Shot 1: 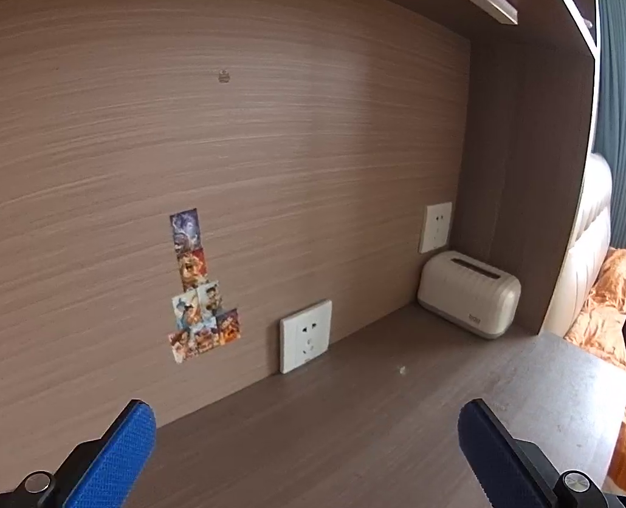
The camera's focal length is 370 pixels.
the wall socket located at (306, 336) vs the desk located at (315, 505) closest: desk
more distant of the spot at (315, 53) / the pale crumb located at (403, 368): pale crumb located at (403, 368)
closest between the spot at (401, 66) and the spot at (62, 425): spot at (62, 425)
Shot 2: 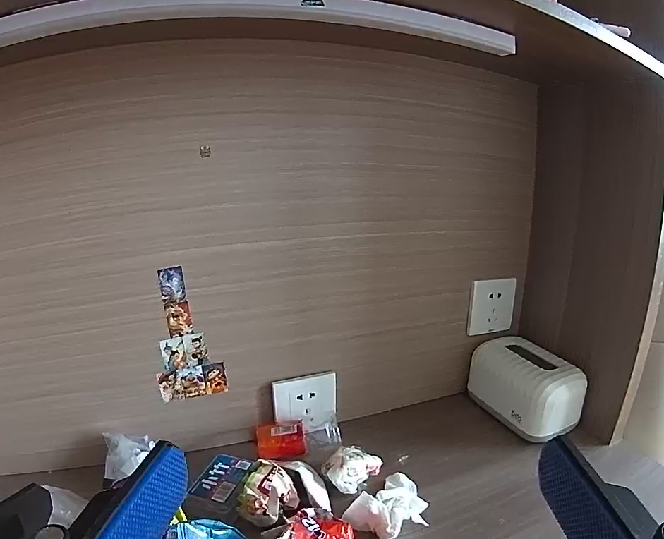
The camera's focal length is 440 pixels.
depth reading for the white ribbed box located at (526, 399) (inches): 20.2
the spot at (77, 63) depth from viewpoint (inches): 14.5
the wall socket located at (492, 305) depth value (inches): 24.7
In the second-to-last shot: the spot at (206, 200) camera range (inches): 13.5
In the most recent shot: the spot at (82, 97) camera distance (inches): 15.0
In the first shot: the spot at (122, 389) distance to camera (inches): 13.1
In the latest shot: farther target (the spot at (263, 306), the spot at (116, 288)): spot at (263, 306)
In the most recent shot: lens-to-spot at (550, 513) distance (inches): 15.0
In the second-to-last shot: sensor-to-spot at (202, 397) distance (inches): 16.2
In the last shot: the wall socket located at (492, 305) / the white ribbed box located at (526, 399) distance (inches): 6.4
